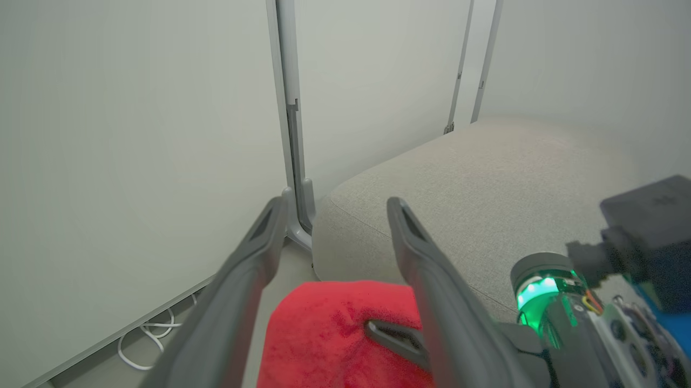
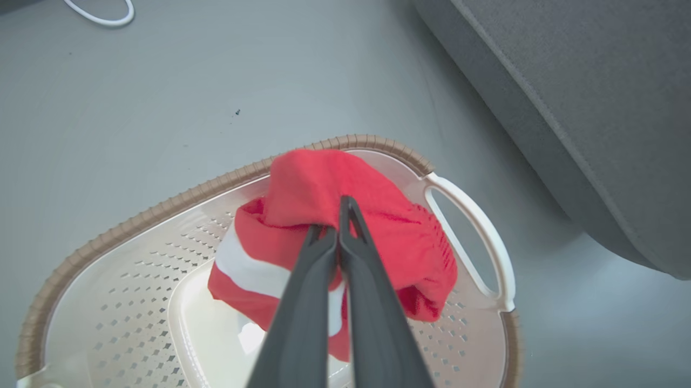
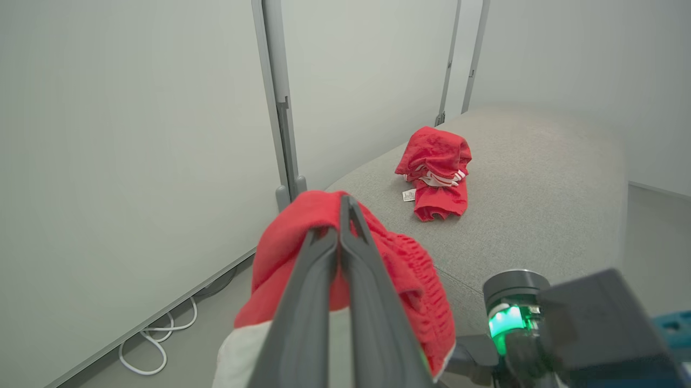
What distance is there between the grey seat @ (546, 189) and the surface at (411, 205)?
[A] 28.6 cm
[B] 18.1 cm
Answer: A
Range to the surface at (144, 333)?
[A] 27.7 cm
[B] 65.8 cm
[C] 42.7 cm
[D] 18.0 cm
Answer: B
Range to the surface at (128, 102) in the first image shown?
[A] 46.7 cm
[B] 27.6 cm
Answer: A
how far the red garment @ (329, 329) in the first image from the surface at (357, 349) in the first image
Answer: 1.8 cm
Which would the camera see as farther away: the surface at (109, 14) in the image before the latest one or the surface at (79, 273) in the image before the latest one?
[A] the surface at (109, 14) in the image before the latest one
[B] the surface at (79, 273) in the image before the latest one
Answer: A
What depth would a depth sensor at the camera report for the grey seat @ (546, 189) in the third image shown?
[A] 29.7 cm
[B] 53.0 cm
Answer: B
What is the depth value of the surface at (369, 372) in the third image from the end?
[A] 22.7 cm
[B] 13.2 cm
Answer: B
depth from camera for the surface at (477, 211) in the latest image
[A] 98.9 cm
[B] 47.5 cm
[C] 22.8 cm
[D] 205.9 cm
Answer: B
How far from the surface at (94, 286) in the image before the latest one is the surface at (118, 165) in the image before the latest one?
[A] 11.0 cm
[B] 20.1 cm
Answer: B
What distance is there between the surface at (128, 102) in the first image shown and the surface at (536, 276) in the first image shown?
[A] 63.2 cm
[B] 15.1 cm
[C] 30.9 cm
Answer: A
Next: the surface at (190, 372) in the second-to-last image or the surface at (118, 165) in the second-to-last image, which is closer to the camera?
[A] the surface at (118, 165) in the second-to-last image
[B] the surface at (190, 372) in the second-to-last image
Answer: B
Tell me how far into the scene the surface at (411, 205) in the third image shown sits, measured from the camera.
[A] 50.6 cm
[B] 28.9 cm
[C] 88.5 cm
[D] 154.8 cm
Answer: A
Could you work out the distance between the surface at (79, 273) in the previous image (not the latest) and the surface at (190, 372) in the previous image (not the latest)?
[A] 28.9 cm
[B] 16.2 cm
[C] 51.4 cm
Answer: B
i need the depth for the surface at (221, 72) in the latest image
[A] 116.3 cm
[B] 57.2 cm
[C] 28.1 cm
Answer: B
